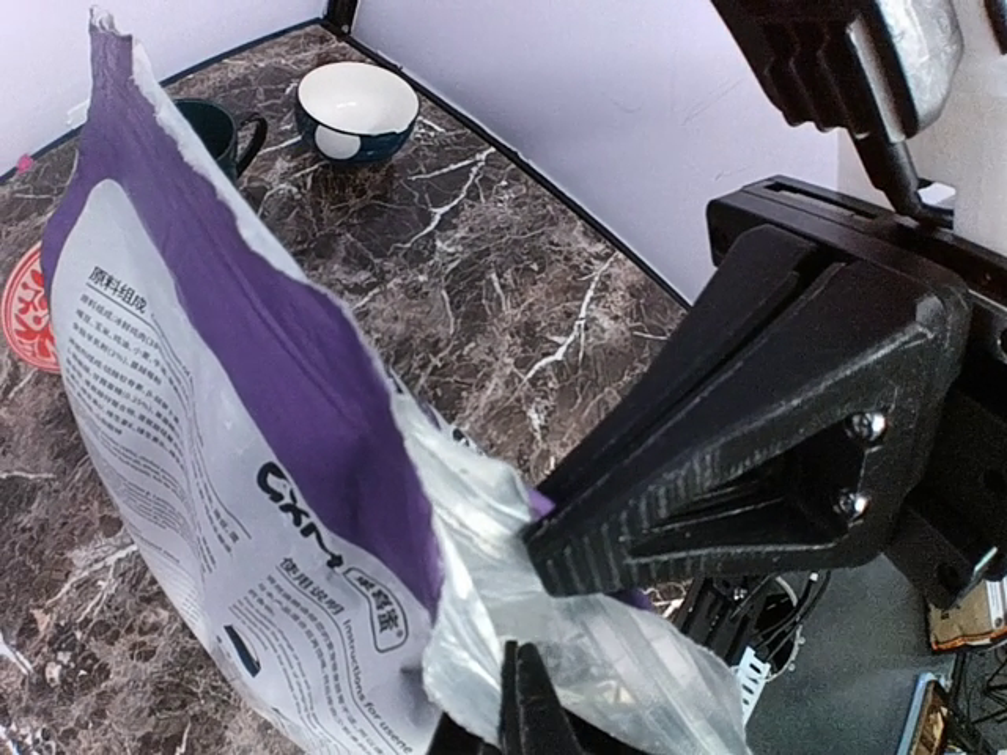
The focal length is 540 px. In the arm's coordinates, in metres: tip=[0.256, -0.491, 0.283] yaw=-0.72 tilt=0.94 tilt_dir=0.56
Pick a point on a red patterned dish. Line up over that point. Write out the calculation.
Red patterned dish: at (25, 307)
Spot straight below the gripper: (354, 637)
Offset right in the image ≈ -0.263 m
Offset up in the image ≈ 0.179 m
Image right, in the arm's axes = (cos(yaw), sin(yaw)) = (cos(-0.72), sin(-0.72)) = (0.752, -0.659)
Image up, in the arm's axes = (-sin(yaw), cos(yaw)) = (0.659, 0.752)
Move = offset right × image right + offset up × image up = -0.263 × (0.752, -0.659) + 0.179 × (0.659, 0.752) = (-0.080, 0.308) m
New position = tip + move = (0.256, -0.491) + (-0.080, 0.308) = (0.176, -0.183) m
Length of the move = √((-0.080)² + 0.308²) = 0.318 m
Lined up before moving (within 0.02 m)? 0.318 ≥ 0.02, so no
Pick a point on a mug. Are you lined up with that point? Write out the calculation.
Mug: at (211, 121)
Spot straight below the gripper: (354, 637)
Offset right in the image ≈ -0.165 m
Offset up in the image ≈ 0.349 m
Image right, in the arm's axes = (cos(yaw), sin(yaw)) = (cos(-0.72), sin(-0.72)) = (0.752, -0.659)
Image up, in the arm's axes = (-sin(yaw), cos(yaw)) = (0.659, 0.752)
Move = offset right × image right + offset up × image up = -0.165 × (0.752, -0.659) + 0.349 × (0.659, 0.752) = (0.106, 0.371) m
New position = tip + move = (0.256, -0.491) + (0.106, 0.371) = (0.362, -0.120) m
Length of the move = √(0.106² + 0.371²) = 0.386 m
Lined up (within 0.02 m)? 0.386 ≥ 0.02, so no
